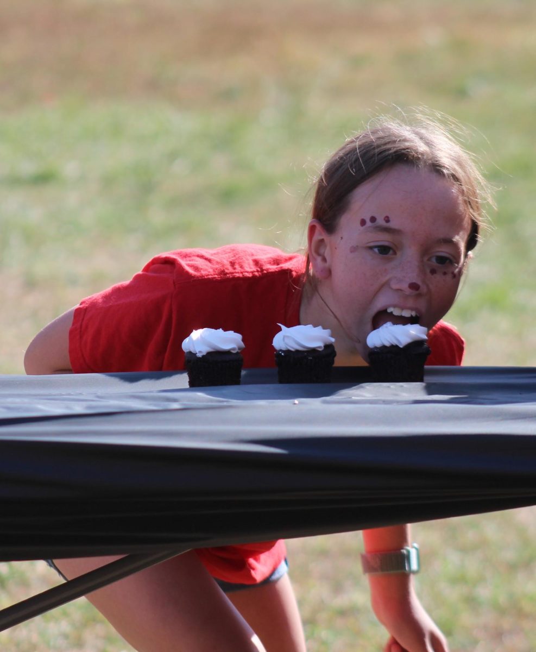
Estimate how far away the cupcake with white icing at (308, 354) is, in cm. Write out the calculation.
Endpoints: (274, 354), (336, 354)
True size ≈ 6.7 cm
Size in pixels = 336 - 274 = 62 px
Focal length ≈ 5900 px
Distance from the camera = focal length × true size / size in pixels = 5900 × 6.7 / 62 = 637.6 cm
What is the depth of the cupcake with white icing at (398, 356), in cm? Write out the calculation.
Endpoints: (368, 352), (430, 352)
True size ≈ 6.8 cm
Size in pixels = 430 - 368 = 62 px
Distance from the camera = focal length × true size / size in pixels = 5900 × 6.8 / 62 = 647.1 cm
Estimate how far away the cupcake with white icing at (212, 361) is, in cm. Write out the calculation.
Endpoints: (181, 347), (244, 347)
True size ≈ 6.9 cm
Size in pixels = 244 - 181 = 63 px
Distance from the camera = focal length × true size / size in pixels = 5900 × 6.9 / 63 = 646.2 cm
